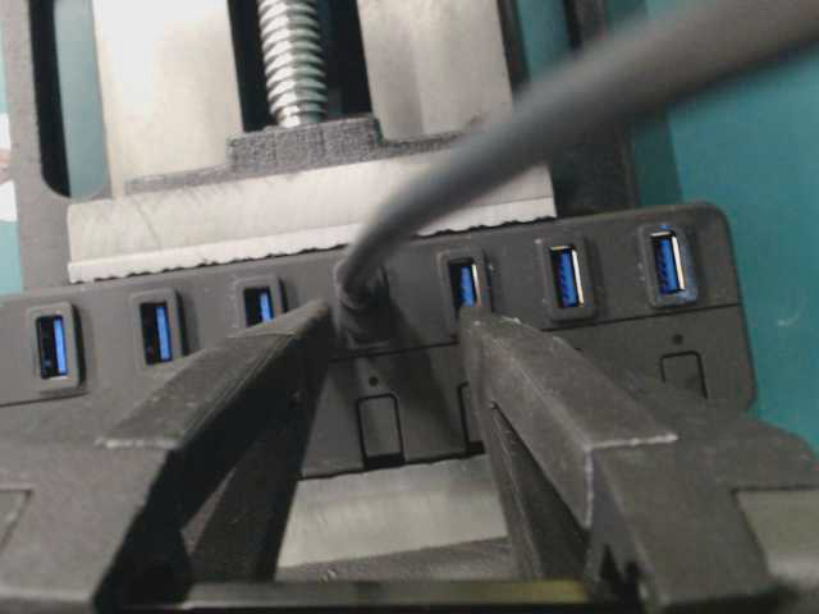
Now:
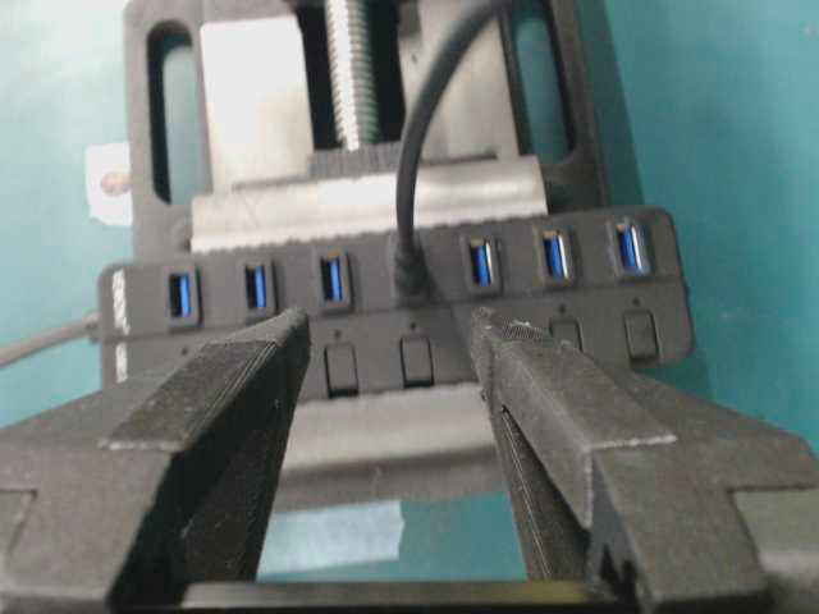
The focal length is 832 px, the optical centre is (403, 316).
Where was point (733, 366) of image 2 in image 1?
[791, 388]
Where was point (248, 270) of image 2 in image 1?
[146, 308]
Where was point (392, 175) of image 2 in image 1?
[342, 166]
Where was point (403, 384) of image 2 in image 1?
[362, 463]
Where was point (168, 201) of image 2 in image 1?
[66, 195]
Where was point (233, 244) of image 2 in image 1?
[126, 271]
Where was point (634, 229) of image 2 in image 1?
[674, 237]
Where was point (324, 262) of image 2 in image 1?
[250, 295]
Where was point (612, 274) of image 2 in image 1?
[645, 301]
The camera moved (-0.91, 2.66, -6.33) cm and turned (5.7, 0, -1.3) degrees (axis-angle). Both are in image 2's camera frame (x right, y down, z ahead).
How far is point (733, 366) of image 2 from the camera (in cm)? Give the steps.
Match in image 1: (791, 388)
Lens distortion: small
Corrected for the turn = (791, 388) rotated by (-5.7, 0, 1.3) degrees = (794, 481)
Parallax in y = 481 - 366 = 115 px
Pixels from centre = 481 - 316 = 165 px
Depth = (focal length × move down - pixels from centre × move ahead) / parallax = (832 × 2.66 - 165 × (-6.33)) / 115 = (2213.12 - (-1044.45)) / 115 = 3257.57 / 115 = 28.3 cm
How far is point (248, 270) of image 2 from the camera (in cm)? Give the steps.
Match in image 1: (146, 308)
Lens distortion: small
Corrected for the turn = (146, 308) rotated by (-5.7, 0, 1.3) degrees = (144, 385)
Parallax in y = 385 - 270 = 115 px
Pixels from centre = 385 - 316 = 69 px
Depth = (focal length × move down - pixels from centre × move ahead) / parallax = (832 × 2.66 - 69 × (-6.33)) / 115 = (2213.12 - (-436.77)) / 115 = 2649.89 / 115 = 23.0 cm
